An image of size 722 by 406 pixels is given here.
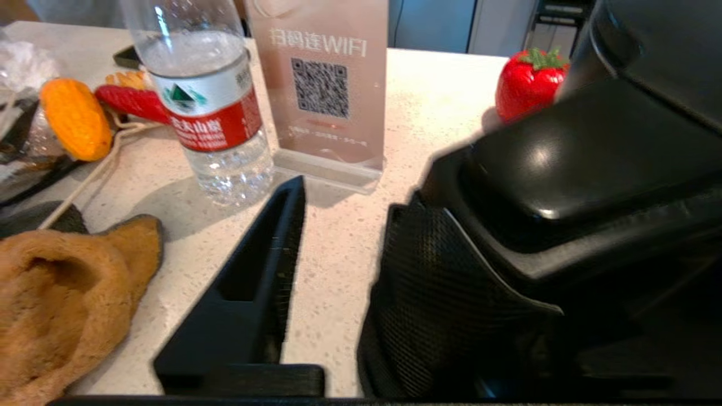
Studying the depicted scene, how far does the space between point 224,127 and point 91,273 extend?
0.405 ft

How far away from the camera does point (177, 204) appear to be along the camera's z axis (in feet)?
1.014

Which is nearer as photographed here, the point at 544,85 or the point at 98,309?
the point at 98,309

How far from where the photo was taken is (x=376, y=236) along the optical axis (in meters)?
0.285

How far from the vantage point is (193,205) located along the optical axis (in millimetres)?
308

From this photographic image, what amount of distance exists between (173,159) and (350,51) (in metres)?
0.207

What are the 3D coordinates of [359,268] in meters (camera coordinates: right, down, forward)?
(-0.002, 0.043, 0.266)

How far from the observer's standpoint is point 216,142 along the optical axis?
0.253 m

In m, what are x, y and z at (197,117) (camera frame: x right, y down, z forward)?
(-0.106, -0.059, 0.236)

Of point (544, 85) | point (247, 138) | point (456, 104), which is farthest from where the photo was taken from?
point (456, 104)

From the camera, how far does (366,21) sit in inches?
9.27

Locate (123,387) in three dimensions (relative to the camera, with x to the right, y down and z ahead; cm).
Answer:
(-13.8, 10.4, 21.1)

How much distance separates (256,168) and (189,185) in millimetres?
77

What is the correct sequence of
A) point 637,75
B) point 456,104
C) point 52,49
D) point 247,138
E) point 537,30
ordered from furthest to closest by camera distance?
point 537,30, point 52,49, point 456,104, point 247,138, point 637,75

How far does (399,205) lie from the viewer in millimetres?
286

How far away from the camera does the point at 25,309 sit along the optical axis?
20.0 centimetres

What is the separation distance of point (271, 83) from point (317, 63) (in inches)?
1.94

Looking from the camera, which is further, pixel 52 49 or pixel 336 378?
pixel 52 49

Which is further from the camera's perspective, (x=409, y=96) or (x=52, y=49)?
(x=52, y=49)

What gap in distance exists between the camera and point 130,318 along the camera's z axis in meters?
0.228

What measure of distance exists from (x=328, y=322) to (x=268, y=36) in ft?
0.679

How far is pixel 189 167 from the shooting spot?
0.340 metres

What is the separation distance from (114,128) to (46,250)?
0.658 ft
